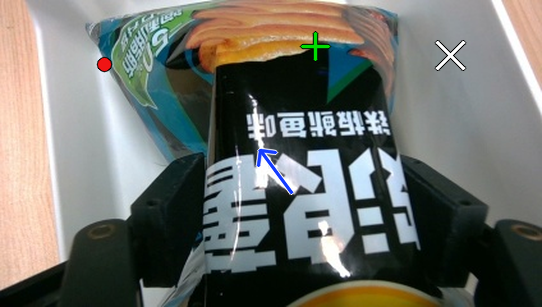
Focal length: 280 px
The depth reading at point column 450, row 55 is 135 mm.
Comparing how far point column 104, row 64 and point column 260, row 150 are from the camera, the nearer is point column 260, row 150.
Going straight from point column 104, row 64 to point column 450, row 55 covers 192 mm.
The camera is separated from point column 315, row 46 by 70 mm.
